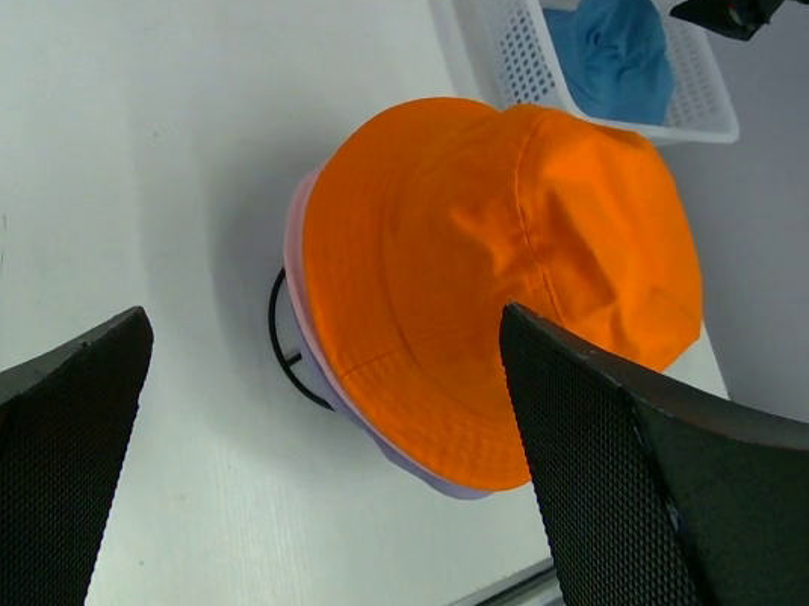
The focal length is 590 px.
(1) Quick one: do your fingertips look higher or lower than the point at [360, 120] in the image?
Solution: lower
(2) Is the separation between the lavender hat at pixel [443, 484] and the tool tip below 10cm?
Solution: no
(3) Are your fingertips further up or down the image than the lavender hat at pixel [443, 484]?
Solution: up
